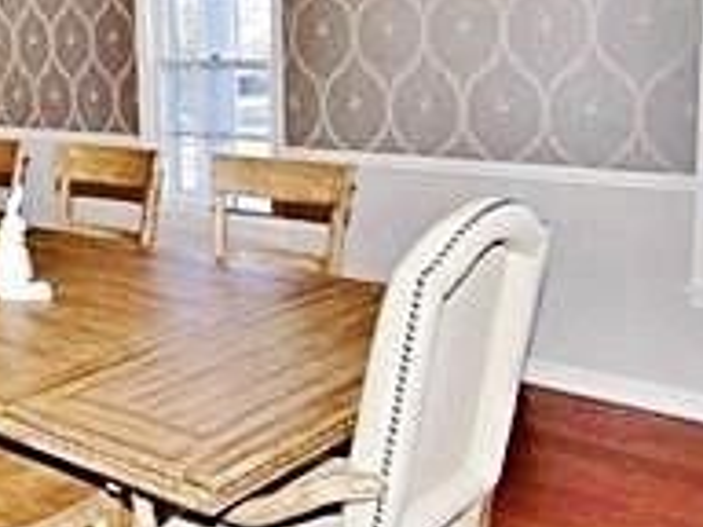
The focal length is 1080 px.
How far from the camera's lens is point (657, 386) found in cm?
393

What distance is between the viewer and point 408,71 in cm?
420

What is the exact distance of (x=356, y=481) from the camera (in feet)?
5.44

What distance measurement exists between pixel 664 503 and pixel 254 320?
1.46 m

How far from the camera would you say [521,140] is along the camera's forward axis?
4013 millimetres

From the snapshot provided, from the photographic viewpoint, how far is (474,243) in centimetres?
168

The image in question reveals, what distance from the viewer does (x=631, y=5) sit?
370 cm

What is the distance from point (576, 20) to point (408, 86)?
0.70 m

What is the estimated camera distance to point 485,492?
2.06 metres

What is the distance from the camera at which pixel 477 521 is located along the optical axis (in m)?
2.15

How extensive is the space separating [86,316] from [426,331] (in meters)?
1.08

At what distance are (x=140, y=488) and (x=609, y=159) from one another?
260cm

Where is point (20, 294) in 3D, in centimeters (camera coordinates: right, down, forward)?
(-82, 8, 256)

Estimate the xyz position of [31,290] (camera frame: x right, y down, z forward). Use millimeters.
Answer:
(-794, 69, 2573)

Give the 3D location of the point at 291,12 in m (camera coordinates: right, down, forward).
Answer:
(-0.27, -1.05, 4.45)

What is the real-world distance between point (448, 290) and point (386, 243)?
2.78 m

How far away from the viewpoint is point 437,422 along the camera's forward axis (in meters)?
1.81
